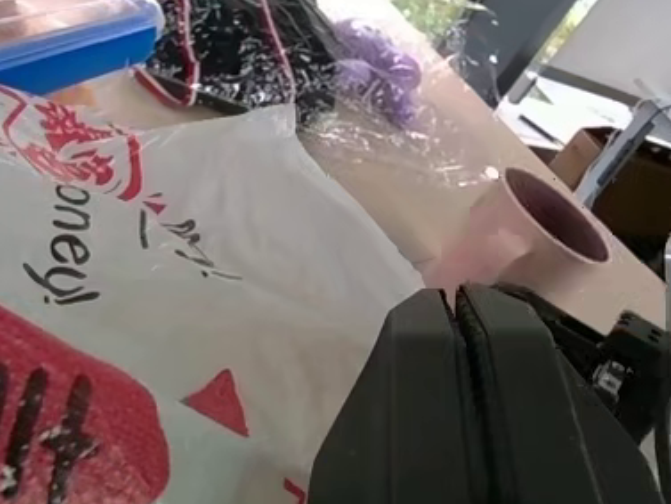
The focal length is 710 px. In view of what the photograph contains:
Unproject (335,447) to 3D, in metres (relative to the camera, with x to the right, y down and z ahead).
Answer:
(0.000, 0.019, 0.068)

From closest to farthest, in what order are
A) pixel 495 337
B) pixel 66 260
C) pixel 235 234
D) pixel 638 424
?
pixel 495 337
pixel 66 260
pixel 235 234
pixel 638 424

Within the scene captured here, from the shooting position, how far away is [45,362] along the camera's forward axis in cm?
7.4

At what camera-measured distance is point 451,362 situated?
74 millimetres

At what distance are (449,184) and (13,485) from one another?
0.461 meters

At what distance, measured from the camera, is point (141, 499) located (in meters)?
0.072

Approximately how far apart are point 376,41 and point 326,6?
0.168 ft

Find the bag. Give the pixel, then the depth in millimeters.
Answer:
[29, 371], 72 millimeters

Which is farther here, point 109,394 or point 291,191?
point 291,191

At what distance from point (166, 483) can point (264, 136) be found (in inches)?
4.59

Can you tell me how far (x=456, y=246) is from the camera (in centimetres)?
41.4

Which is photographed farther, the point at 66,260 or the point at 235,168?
the point at 235,168

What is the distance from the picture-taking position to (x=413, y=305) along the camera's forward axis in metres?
0.085

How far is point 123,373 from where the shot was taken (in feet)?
0.273

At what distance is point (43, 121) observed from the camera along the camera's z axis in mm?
145

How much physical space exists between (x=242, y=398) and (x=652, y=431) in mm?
246

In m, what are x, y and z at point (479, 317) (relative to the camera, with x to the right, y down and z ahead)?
(0.017, 0.008, 0.080)

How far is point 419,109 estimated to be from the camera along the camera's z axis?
548mm
